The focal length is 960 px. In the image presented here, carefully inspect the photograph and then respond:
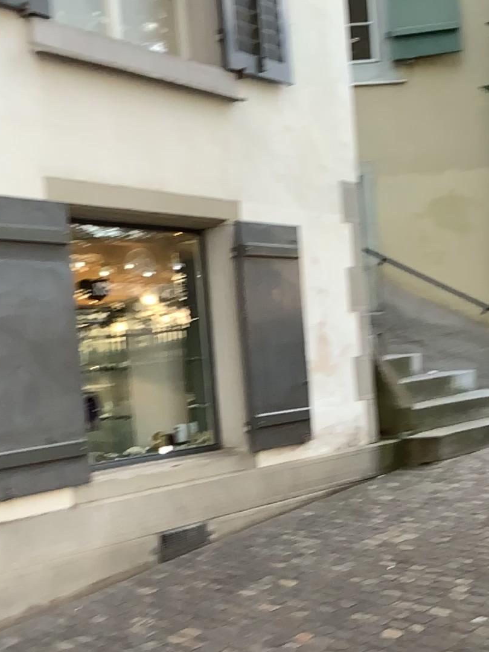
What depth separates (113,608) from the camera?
454cm

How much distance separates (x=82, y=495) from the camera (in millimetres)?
4954

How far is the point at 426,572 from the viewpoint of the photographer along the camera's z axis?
15.0 ft

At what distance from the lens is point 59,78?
16.6 feet

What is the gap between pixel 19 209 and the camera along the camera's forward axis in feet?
15.7
